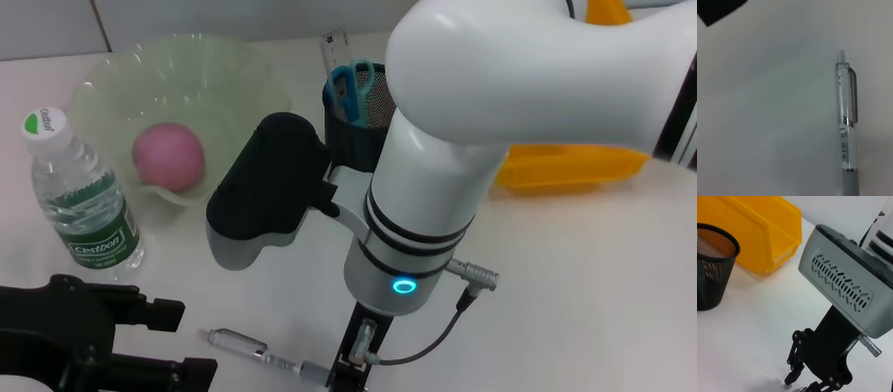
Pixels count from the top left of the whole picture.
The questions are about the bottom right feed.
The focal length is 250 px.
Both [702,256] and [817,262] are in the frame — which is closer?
[817,262]

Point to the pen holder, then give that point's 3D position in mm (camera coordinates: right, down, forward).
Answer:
[701,269], at (-126, -33, 339)

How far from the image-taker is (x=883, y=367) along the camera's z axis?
46.8 centimetres

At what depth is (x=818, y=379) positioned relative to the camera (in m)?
0.385

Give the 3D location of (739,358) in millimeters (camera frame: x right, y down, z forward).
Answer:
(-78, 91, 354)

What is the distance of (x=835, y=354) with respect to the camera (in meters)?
0.245

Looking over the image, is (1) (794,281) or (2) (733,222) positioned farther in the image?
(1) (794,281)

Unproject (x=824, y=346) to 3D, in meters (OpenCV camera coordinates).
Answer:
(0.030, 0.054, 0.253)

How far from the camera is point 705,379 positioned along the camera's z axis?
313 mm

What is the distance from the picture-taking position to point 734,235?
476 millimetres

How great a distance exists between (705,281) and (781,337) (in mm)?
150

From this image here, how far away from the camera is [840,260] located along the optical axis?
0.150 m

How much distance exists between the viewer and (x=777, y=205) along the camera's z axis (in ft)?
1.791

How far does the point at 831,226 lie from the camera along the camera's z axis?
2.792 ft

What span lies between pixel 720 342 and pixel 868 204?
0.640 metres

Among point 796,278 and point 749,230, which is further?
point 796,278

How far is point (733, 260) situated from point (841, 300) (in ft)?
0.781

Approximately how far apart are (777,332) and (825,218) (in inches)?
21.61
